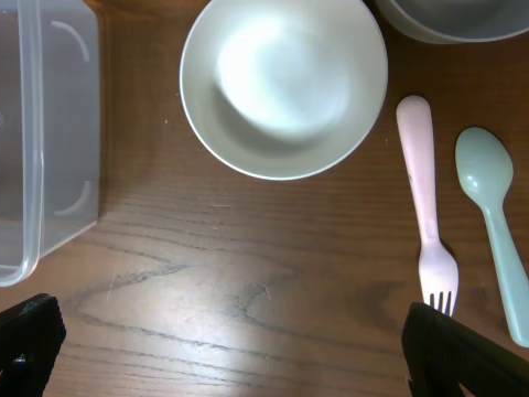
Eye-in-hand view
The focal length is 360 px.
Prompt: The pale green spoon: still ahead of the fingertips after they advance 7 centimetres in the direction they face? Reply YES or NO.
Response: YES

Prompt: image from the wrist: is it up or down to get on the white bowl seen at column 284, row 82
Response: up

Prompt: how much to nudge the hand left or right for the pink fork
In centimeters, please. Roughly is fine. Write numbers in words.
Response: fourteen centimetres right

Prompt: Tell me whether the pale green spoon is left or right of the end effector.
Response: right

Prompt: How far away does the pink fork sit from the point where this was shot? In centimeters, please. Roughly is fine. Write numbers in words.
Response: twenty-five centimetres

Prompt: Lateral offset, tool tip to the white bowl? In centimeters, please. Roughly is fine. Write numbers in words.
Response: four centimetres right

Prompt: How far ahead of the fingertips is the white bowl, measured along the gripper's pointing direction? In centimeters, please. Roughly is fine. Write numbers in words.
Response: nineteen centimetres

